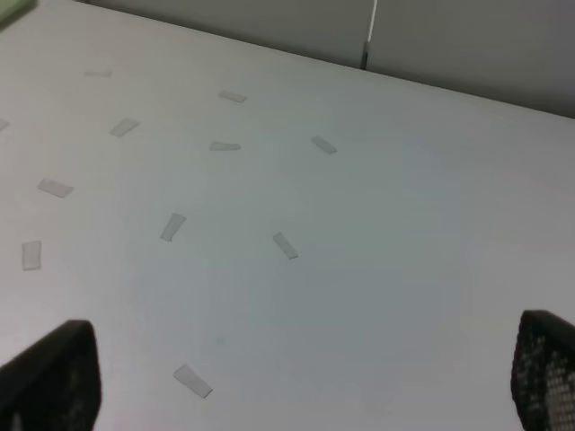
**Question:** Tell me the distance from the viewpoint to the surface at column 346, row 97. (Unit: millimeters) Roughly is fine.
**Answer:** 638mm

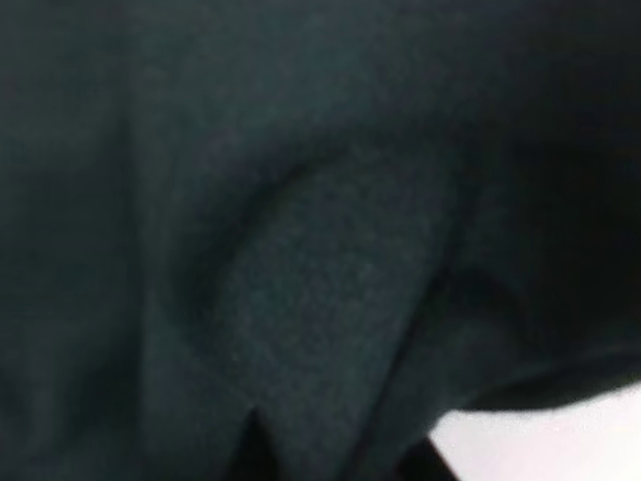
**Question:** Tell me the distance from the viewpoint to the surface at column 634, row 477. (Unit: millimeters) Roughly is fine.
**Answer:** 264mm

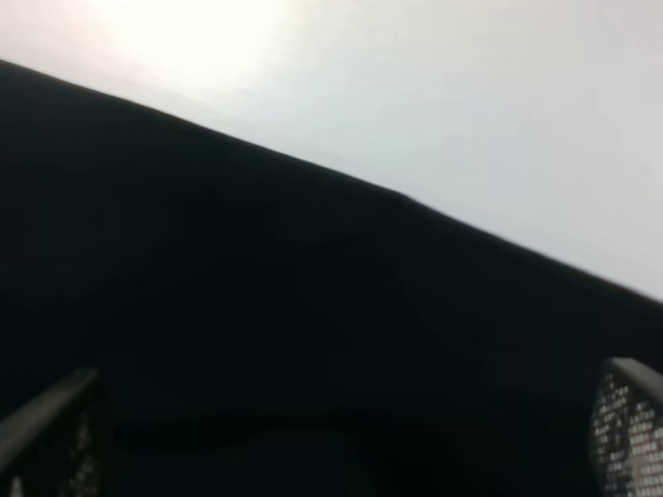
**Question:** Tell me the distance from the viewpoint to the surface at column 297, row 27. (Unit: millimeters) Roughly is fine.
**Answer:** 207mm

